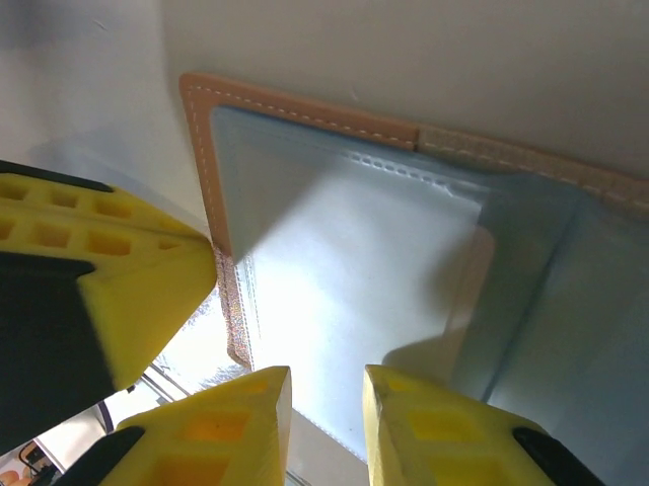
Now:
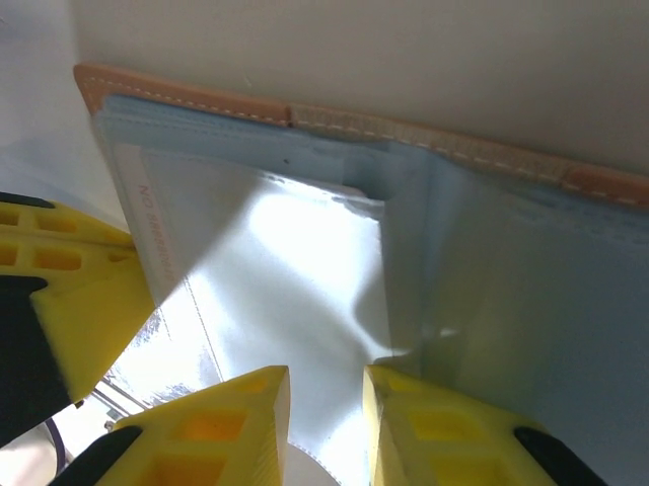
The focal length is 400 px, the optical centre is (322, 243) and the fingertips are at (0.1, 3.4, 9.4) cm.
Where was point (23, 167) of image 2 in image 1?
[97, 155]
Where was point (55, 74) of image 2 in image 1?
[139, 70]
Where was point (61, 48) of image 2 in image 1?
[147, 44]
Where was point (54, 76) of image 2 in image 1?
[138, 72]
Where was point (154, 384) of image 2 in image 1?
[203, 369]
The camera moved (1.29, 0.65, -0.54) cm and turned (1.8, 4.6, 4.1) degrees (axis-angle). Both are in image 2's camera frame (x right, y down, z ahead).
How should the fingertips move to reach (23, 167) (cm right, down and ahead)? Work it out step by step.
Match in image 1: (97, 155)
Lens distortion: small, but the shift is too small to rely on once the turn is undone
Depth: about 14.2 cm
Right of the camera: about -10.8 cm
Down from the camera: about -2.7 cm
From the fingertips = (right, down, depth) - fingertips = (-10.8, -2.7, 14.2) - (0.1, 3.4, 9.4) = (-10.9, -6.1, 4.8) cm
Would closing now pinch that exact spot? no
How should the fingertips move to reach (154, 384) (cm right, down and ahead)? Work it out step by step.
Match in image 1: (203, 369)
Lens distortion: small
Without the rotation = (203, 369) rotated by (-1.8, -4.6, -4.1) degrees = (176, 396)
Shift in x = 176 - 154 = 22 px
Pixels from centre = 176 - 322 = -146 px
Depth = (focal length * move right - pixels from centre * move ahead) / shift = (400 * 1.29 - (-146) * (-0.54)) / 22 = (516 - 78.84) / 22 = 437.16 / 22 = 19.9 cm
Right of the camera = (x - centre x) * depth / focal length = (154 - 322) * 19.9 / 400 = -8.4 cm
Down from the camera = (y - centre y) * depth / focal length = (384 - 243) * 19.9 / 400 = 7.0 cm
From the fingertips = (right, down, depth) - fingertips = (-8.4, 7.0, 19.9) - (0.1, 3.4, 9.4) = (-8.5, 3.6, 10.5) cm
Would closing now pinch that exact spot? no
